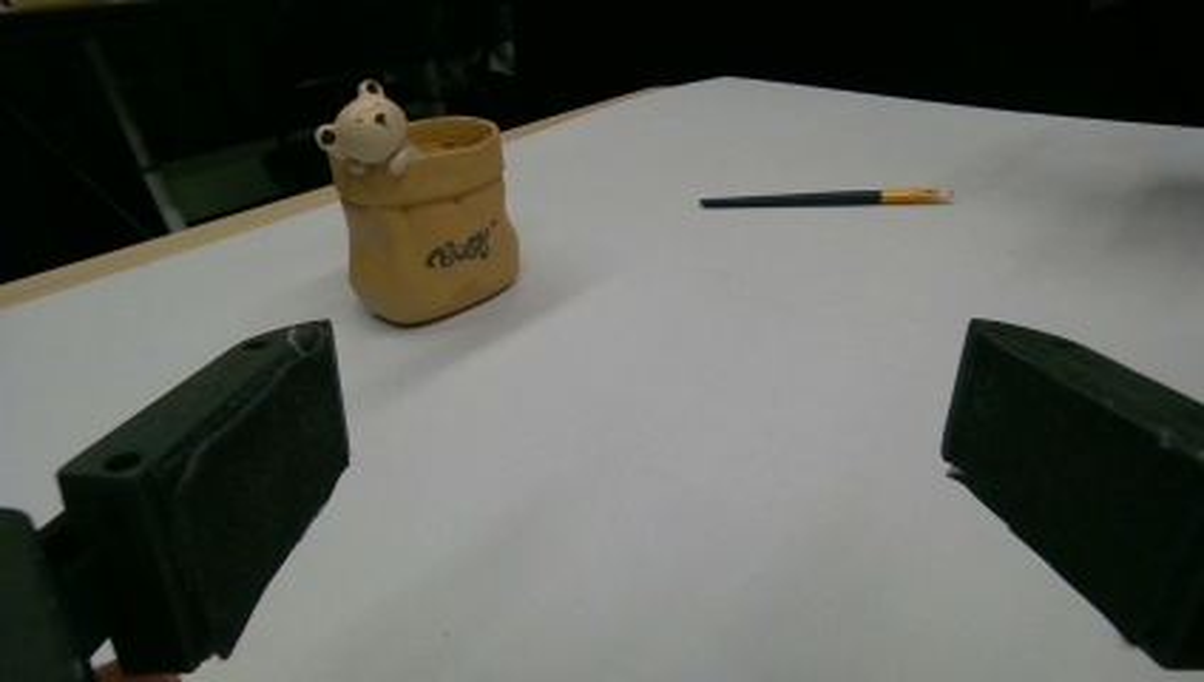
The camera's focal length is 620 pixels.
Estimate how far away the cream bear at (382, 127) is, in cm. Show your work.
Physical span: about 2.9 cm
Endpoints: (349, 162), (400, 109)
Span in pixels = sqrt((400 - 349)^2 + (162 - 109)^2) = 74 px
Depth = focal length * physical span / span in pixels = 620 * 2.9 / 74 = 24.3 cm
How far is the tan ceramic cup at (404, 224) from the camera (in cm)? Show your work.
Physical span: about 7.0 cm
Endpoints: (350, 234), (504, 206)
Span in pixels = sqrt((504 - 350)^2 + (234 - 206)^2) = 157 px
Depth = focal length * physical span / span in pixels = 620 * 7.0 / 157 = 27.6 cm
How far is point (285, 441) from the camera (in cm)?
7.8
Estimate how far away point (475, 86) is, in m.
1.74
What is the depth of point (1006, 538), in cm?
17.9
